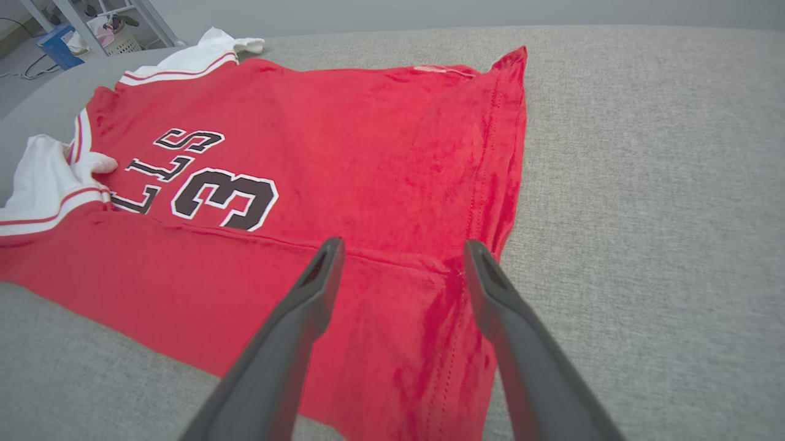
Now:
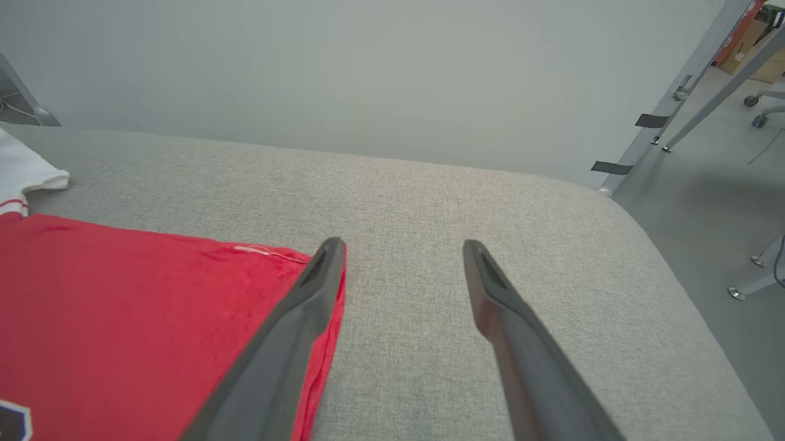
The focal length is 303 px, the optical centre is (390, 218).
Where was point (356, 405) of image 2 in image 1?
[564, 283]
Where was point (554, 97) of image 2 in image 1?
out of view
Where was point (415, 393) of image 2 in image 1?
[639, 276]
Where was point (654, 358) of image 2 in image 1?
out of view
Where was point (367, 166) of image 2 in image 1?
[521, 32]
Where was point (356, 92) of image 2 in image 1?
out of view
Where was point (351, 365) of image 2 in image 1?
[551, 242]
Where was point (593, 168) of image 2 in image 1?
out of view
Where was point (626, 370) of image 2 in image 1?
out of view
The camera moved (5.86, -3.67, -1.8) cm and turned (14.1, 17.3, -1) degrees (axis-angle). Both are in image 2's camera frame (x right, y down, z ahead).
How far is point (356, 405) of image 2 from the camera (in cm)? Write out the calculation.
In image 1: (564, 283)
Lens distortion: small
Corrected for the turn = (564, 283) rotated by (-14.1, -17.3, 1) degrees = (465, 357)
Shift in x = 465 − 356 = 109 px
Pixels from centre = 465 − 390 = 75 px
Depth = (focal length × move right − pixels from centre × move ahead) ÷ shift = (303 × 5.86 − 75 × (-1.8)) ÷ 109 = (1775.58 − (-135)) ÷ 109 = 1910.58 ÷ 109 = 17.5 cm
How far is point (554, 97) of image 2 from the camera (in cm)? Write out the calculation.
In image 1: out of view, so can't triangulate
Depth by eye ≈ 45.5 cm
